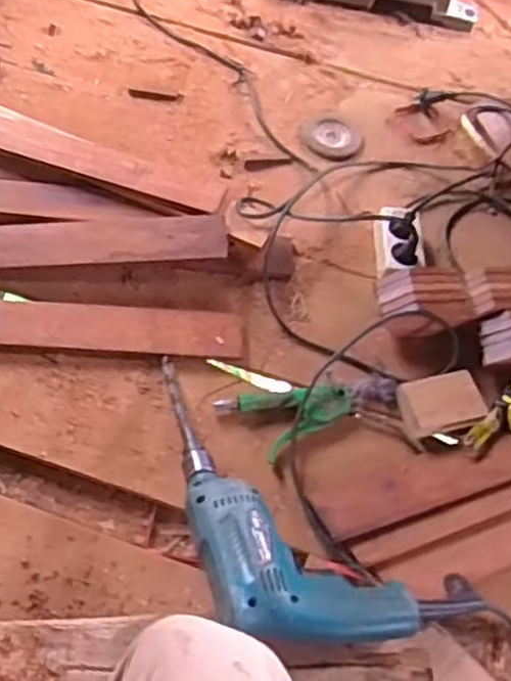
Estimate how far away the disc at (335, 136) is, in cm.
110.5
